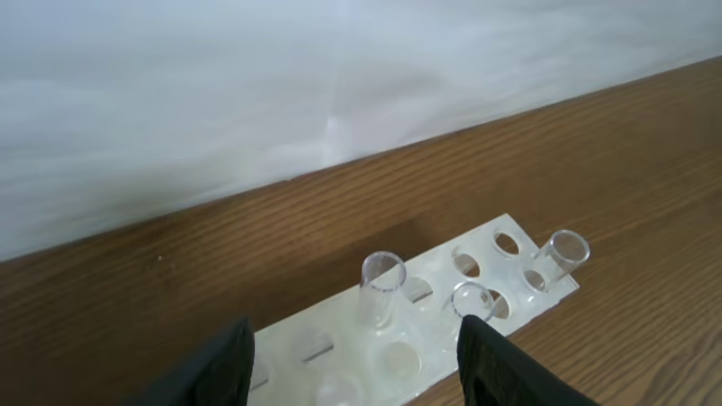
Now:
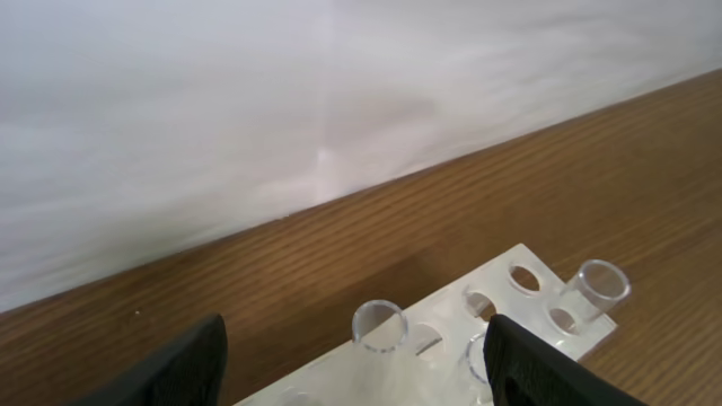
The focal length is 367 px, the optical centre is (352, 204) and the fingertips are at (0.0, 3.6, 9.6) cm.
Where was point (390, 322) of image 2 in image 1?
[393, 270]
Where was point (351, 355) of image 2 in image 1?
[357, 296]
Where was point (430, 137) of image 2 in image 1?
[433, 110]
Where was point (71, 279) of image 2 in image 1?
[98, 225]
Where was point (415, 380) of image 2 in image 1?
[408, 318]
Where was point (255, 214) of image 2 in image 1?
[263, 176]
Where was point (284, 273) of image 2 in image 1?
[292, 229]
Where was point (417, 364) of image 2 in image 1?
[411, 306]
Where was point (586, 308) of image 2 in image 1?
[554, 270]
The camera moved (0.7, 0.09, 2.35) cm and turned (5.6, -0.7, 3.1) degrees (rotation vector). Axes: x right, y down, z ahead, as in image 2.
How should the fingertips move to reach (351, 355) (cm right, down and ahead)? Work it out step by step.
Match in image 1: (357, 296)
Lens distortion: small
Corrected for the turn = (357, 296) rotated by (-5.6, 0.7, -3.1) degrees = (368, 335)
Disparity in y = 335 − 355 = -20 px
Pixels from centre = 335 − 204 = 131 px
Depth = (focal length × move down − pixels from centre × move ahead) / disparity = (367 × 0.09 − 131 × 2.35) / (-20) = (33.03 − 307.85) / (-20) = -274.82 / (-20) = 13.7 cm
Right of the camera = (x − centre x) × depth / focal length = (351 − 352) × 13.7 / 367 = 0.0 cm
Down from the camera = (y − centre y) × depth / focal length = (355 − 204) × 13.7 / 367 = 5.6 cm
From the fingertips = (right, down, depth) − fingertips = (0.0, 5.6, 13.7) − (0.0, 3.6, 9.6) = (0.0, 2.0, 4.1) cm
Between the fingers? no
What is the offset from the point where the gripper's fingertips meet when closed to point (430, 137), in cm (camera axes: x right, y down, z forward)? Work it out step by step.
Match in image 1: (433, 110)
Lens distortion: small
Corrected for the turn = (433, 110) rotated by (-5.6, 0.7, -3.1) degrees = (432, 143)
Disparity in y = 143 − 137 = 6 px, too small to triangulate
Estimated depth ≈ 33.0 cm
Right of the camera = (x − centre x) × depth / focal length = (430 − 352) × 33.0 / 367 = 7.0 cm
Down from the camera = (y − centre y) × depth / focal length = (137 − 204) × 33.0 / 367 = -6.0 cm
From the fingertips = (right, down, depth) − fingertips = (7.0, -6.0, 33.0) − (0.0, 3.6, 9.6) = (7.0, -9.6, 23.4) cm
Between the fingers? no
